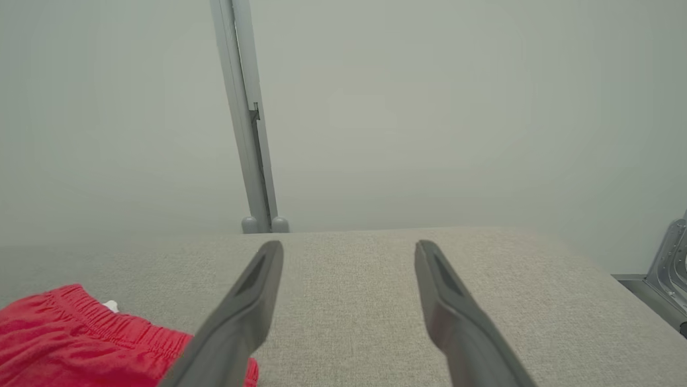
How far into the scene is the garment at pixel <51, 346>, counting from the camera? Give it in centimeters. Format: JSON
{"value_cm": 16.1}
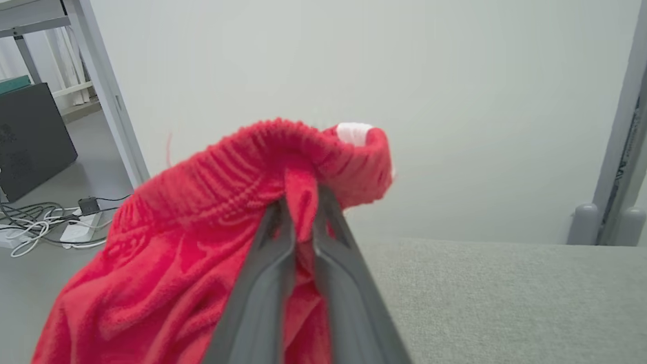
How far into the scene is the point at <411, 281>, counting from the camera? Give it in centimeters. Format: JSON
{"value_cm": 35.7}
